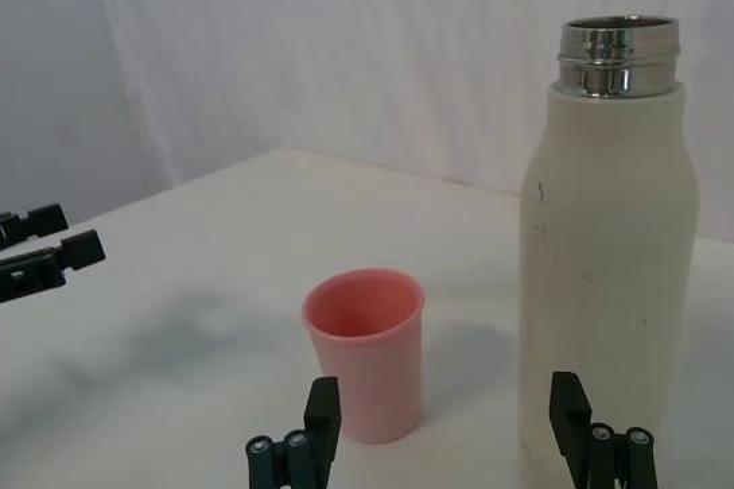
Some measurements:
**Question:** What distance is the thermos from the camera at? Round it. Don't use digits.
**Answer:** twenty centimetres

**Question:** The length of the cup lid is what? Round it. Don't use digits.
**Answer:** ten centimetres

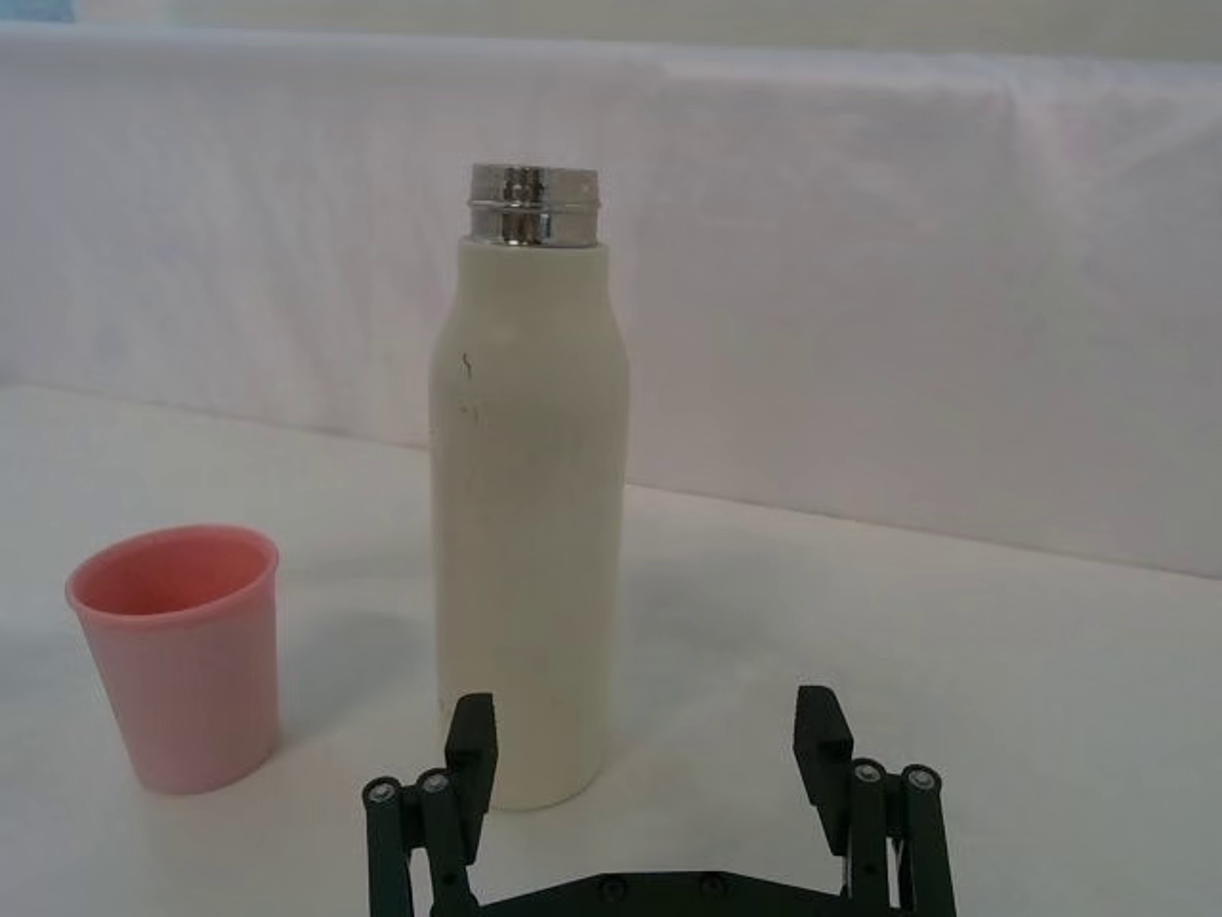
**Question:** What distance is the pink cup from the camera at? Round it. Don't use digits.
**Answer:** twenty-five centimetres

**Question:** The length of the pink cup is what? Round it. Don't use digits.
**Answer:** ten centimetres

